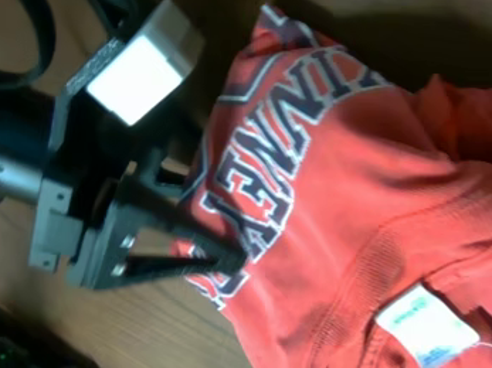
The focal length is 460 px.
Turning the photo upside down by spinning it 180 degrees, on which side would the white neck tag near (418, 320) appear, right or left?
left

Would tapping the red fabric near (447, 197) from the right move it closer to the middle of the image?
yes

